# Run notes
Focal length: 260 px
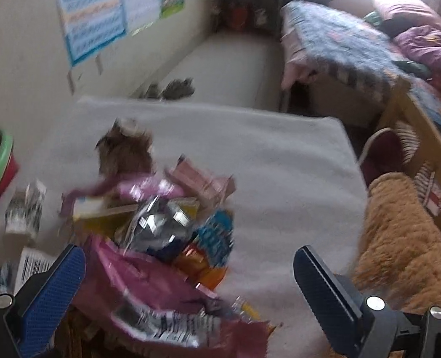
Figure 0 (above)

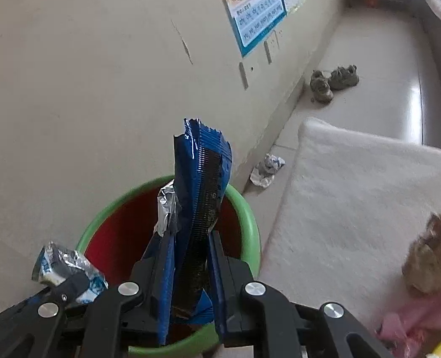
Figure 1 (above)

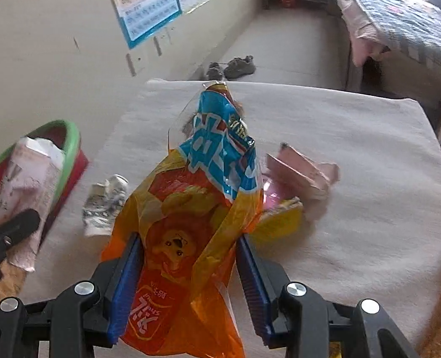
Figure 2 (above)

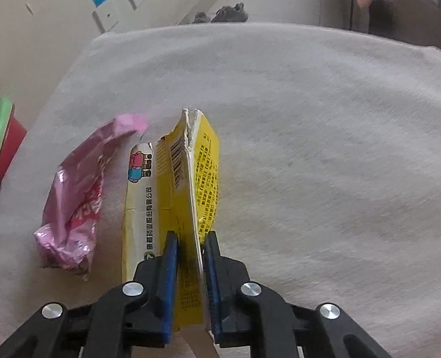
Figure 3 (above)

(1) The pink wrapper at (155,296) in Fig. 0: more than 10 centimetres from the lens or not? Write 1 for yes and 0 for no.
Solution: 1
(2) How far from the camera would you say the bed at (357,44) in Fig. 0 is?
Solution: 83.6 centimetres
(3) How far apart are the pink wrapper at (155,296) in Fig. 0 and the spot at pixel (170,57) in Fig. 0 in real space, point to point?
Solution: 164.6 centimetres
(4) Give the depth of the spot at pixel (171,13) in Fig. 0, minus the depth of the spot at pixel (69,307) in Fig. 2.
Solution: 129.9 centimetres
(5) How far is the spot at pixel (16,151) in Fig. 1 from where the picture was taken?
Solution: 28.7 centimetres
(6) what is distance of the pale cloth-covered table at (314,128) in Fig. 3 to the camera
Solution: 19.6 centimetres
